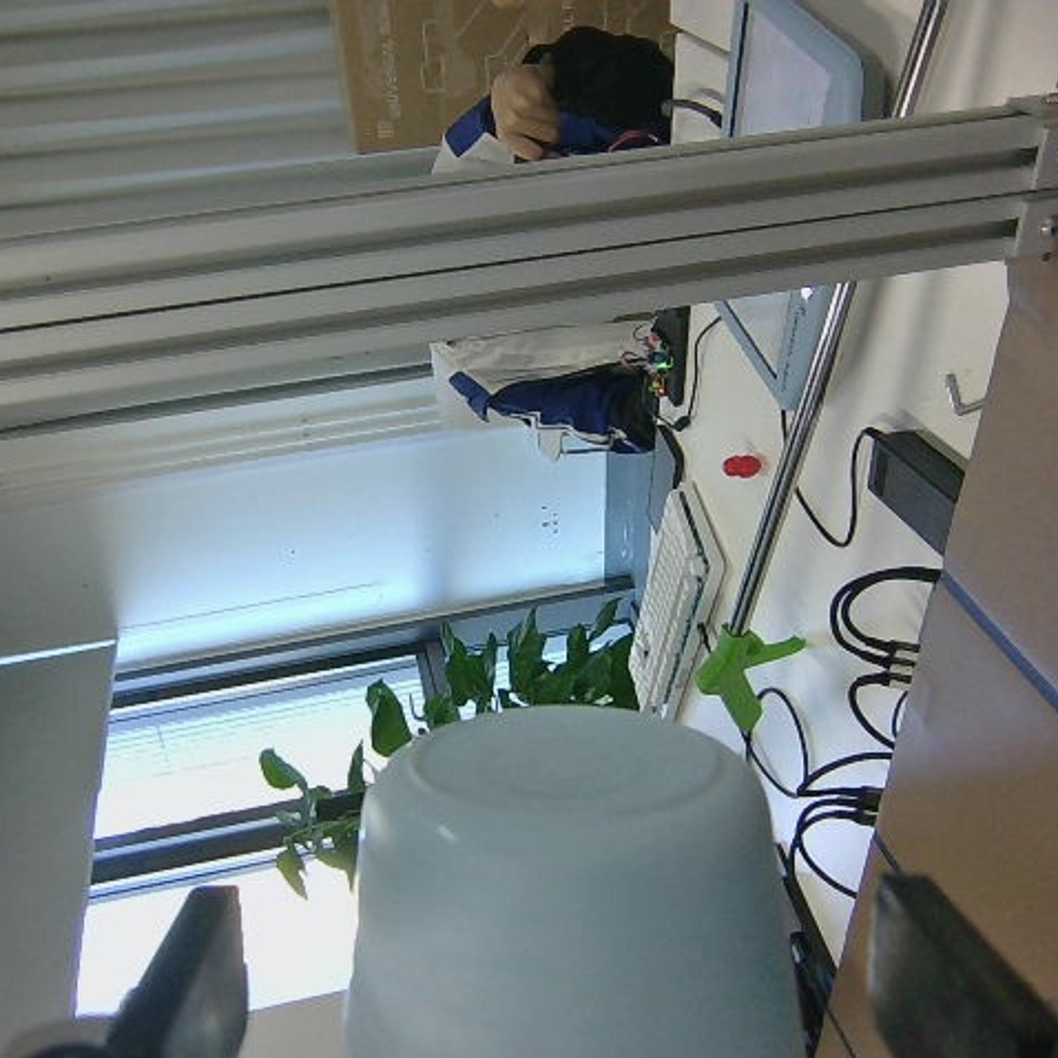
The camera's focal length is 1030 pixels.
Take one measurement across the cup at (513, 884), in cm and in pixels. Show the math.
Actual size ≈ 5.5 cm
Edge pixels: (359, 884), (782, 884)
Size in the image = 782 − 359 = 423 px
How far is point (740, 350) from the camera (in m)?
1.02
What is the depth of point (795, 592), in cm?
98.7
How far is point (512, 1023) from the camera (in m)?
0.12
